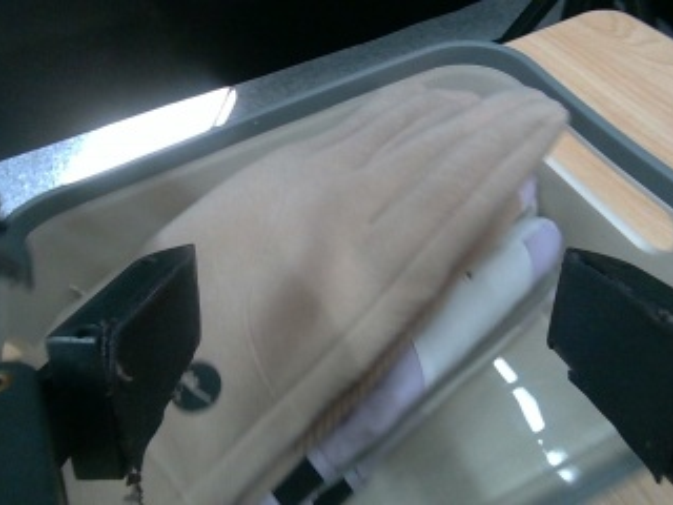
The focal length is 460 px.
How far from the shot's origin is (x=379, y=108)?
7.20 inches

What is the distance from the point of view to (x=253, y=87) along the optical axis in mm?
1201

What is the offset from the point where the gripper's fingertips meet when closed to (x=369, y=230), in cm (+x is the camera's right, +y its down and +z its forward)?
(0.4, -1.4, 3.8)

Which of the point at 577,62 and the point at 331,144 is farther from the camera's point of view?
the point at 577,62

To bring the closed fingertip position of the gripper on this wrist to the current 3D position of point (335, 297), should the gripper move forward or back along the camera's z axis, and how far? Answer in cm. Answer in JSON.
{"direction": "forward", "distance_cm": 3.2}

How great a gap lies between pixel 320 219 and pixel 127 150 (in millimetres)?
1097

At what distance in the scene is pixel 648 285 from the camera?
7.7 cm

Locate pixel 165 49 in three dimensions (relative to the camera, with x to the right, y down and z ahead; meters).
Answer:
(-0.392, -0.464, 1.033)

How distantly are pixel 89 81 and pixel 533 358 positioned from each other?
1118 mm

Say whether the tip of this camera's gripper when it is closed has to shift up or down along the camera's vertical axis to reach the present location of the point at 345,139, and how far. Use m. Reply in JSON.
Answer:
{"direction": "up", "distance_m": 0.049}

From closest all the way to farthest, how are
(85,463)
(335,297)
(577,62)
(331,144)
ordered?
1. (85,463)
2. (335,297)
3. (331,144)
4. (577,62)

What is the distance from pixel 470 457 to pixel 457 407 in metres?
0.022

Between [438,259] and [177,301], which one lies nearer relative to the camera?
[177,301]

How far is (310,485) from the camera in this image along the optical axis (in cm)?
15.1

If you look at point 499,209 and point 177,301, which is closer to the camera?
point 177,301

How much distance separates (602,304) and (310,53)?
4.091ft

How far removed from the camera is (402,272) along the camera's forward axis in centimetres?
14.5

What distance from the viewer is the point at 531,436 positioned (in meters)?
0.204

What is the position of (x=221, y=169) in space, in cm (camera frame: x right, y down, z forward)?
(-5.8, -4.2, 22.9)

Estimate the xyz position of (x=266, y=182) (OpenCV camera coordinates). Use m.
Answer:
(-0.026, -0.026, 0.165)

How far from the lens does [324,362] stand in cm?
13.9

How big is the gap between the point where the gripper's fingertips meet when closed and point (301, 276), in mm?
39

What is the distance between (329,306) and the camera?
0.144 meters

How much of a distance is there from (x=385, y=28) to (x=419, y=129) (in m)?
1.207

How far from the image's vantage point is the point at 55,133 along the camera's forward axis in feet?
3.542

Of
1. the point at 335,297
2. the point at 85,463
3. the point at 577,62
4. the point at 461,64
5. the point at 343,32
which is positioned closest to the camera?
the point at 85,463

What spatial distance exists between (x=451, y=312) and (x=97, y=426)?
0.135 metres
